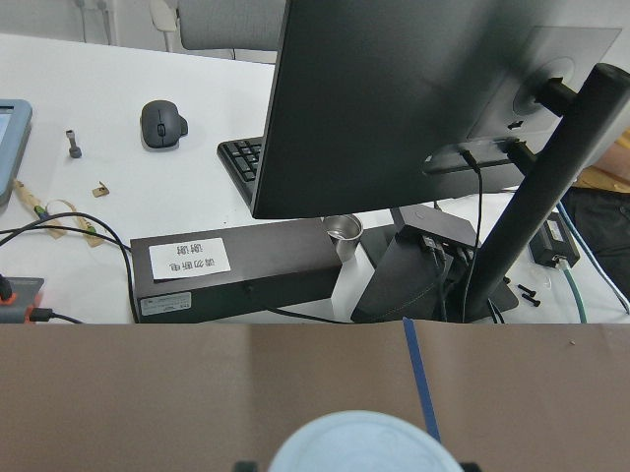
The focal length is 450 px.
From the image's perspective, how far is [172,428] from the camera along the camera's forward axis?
344 mm

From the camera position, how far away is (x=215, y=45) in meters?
1.544

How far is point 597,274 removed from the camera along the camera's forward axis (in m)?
0.705

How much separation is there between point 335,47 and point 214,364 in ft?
0.887

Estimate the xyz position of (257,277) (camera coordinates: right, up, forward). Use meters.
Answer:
(-0.064, -0.047, 0.496)

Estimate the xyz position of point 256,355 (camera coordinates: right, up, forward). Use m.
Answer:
(-0.052, -0.106, 0.396)

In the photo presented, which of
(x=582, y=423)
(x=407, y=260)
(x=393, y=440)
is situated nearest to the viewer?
(x=393, y=440)

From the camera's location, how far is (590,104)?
1.265 ft

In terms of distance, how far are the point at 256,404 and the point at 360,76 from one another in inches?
10.81

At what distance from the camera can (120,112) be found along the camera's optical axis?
2.475 feet

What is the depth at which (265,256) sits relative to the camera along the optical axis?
1.702 ft

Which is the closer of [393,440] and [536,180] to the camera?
[393,440]

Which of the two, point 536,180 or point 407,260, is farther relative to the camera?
point 407,260

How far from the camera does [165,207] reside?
63.3cm

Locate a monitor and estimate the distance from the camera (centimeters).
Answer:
(413, 109), 40.3 centimeters

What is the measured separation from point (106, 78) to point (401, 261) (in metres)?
0.620

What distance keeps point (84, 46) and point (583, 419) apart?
979mm

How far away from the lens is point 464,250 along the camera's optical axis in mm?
632
